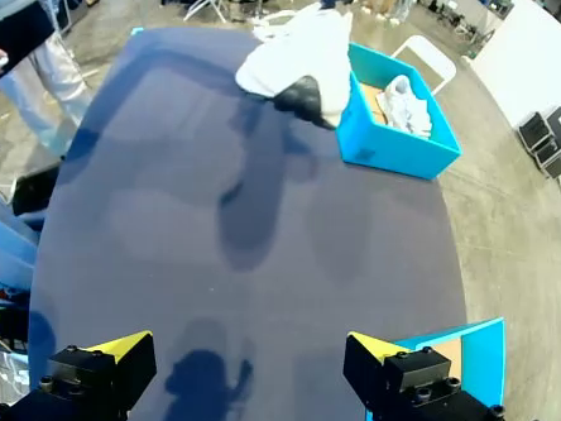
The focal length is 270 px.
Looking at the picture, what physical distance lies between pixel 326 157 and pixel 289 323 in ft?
1.23

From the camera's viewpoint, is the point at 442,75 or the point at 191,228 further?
the point at 442,75

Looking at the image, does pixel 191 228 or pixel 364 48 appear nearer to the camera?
pixel 191 228

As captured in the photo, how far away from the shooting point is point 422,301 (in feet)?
1.68

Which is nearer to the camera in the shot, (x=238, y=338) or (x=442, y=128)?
(x=238, y=338)

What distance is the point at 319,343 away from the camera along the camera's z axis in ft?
1.38

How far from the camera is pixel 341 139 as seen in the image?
0.63 metres

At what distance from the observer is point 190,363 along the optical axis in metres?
0.35

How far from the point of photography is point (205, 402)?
0.33m

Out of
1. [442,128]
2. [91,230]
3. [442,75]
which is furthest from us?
[442,75]

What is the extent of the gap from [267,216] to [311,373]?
299mm

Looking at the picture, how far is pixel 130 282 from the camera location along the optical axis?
0.39m

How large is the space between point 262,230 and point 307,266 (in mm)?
106

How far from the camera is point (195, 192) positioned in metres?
0.49

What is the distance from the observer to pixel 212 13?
233.3 cm

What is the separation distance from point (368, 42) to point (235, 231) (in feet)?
11.40

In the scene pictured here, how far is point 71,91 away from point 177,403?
1.39 meters

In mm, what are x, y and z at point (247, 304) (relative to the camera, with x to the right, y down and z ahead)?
(-55, 156, 422)

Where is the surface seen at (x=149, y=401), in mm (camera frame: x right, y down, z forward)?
(-204, 303, 306)

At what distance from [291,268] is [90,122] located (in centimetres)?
57.9

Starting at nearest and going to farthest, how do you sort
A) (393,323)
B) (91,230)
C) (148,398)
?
(148,398) < (91,230) < (393,323)

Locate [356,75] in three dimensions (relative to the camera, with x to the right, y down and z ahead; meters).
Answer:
(0.259, -0.448, 0.775)

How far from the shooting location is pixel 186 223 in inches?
17.98
